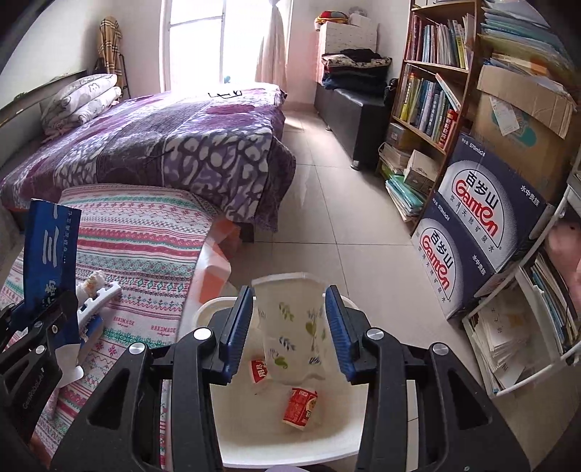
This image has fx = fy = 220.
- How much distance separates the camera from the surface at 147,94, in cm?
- 186.4 centimeters.
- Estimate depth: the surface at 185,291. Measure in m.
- 0.284 meters.
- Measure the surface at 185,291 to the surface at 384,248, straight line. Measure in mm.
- 685 millimeters.
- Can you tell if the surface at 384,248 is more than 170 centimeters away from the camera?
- No.
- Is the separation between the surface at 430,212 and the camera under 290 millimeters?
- No.
